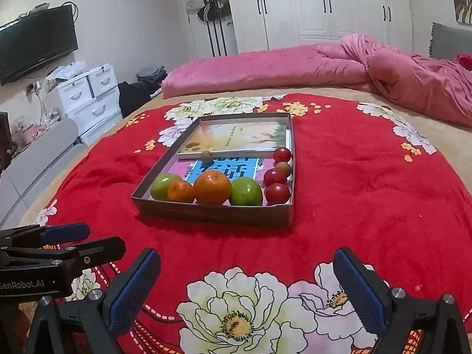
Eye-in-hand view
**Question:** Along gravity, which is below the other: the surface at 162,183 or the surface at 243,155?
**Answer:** surface at 243,155

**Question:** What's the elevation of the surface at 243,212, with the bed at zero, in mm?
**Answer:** 23

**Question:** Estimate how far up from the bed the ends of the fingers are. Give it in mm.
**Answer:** 89

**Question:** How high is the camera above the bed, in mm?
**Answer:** 201

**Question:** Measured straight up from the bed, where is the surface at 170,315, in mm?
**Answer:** 0

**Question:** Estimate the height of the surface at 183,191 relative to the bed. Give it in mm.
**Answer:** 43

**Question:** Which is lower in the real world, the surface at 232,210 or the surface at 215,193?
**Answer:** surface at 232,210

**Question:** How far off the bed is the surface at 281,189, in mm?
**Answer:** 23

